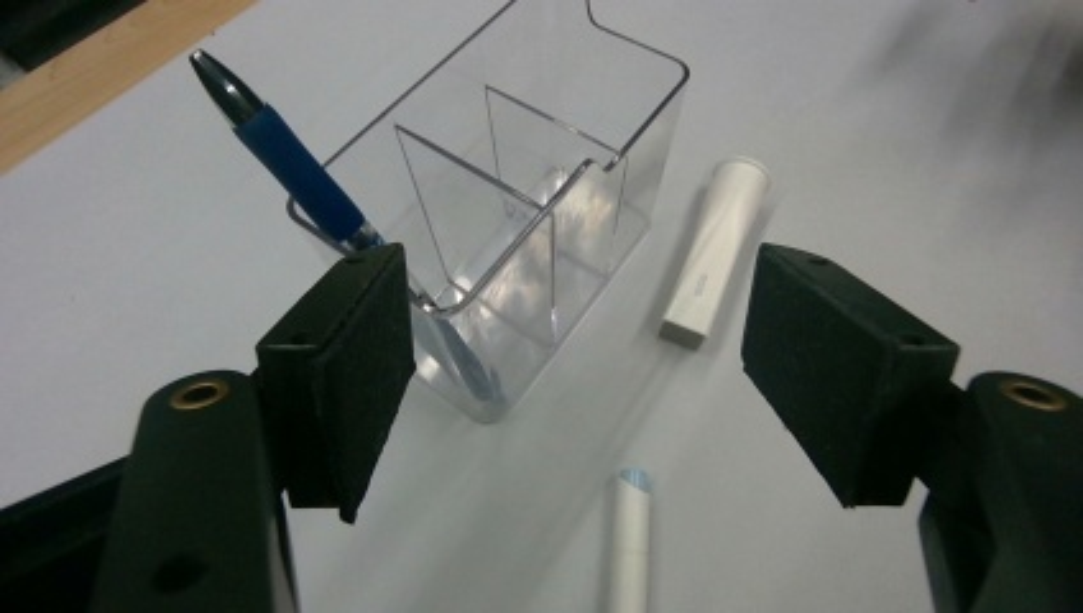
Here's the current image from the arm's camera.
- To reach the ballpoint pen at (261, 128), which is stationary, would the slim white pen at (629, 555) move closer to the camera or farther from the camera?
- Closer.
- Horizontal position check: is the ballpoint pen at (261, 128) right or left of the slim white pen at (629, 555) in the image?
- Left.
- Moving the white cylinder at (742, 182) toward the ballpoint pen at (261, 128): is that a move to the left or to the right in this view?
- Left.
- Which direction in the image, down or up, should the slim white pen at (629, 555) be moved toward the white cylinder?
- Up.
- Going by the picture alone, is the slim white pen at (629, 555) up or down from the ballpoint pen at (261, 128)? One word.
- Down.
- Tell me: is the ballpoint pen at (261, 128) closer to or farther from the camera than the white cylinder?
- Closer.
